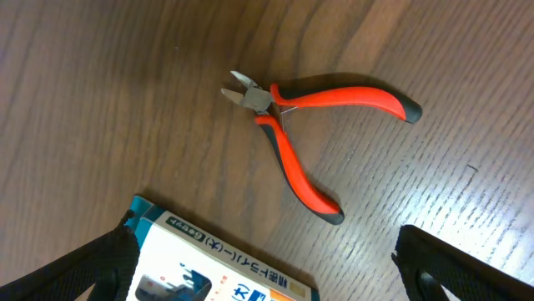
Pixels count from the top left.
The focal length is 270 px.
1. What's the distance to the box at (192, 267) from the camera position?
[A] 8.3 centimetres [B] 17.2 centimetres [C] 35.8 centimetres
[B] 17.2 centimetres
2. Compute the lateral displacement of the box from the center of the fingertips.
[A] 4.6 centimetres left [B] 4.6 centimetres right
[A] 4.6 centimetres left
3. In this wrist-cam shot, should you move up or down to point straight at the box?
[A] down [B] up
[A] down
